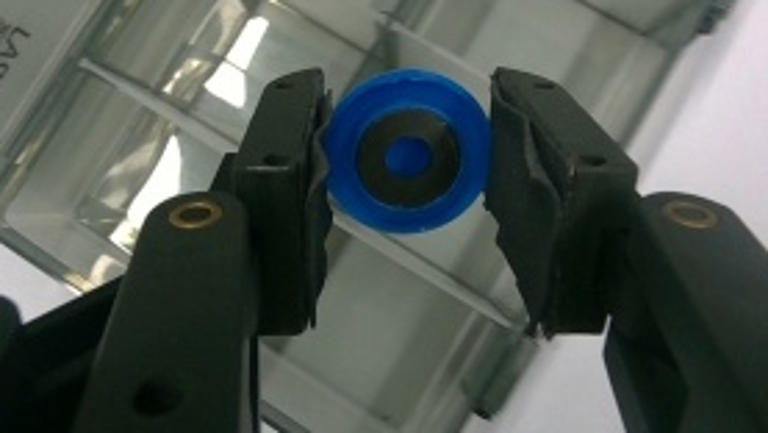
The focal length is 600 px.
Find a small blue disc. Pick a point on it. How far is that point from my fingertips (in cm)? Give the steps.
Where the fingertips would meet: pixel (422, 155), depth ≈ 11.2 cm
Small blue disc: pixel (406, 140), depth ≈ 9.6 cm
Ahead = object depth − fingertip depth = 9.6 − 11.2 = -1.6 cm
Right of the fingertips ≈ -0.4 cm
Down from the fingertips ≈ -0.3 cm
Distance = √(ahead² + right² + down²) = √((-1.6)² + (-0.4)² + (-0.3)²) = 1.7 cm
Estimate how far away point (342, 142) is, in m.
0.096
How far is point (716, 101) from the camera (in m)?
0.184
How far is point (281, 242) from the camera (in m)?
0.077
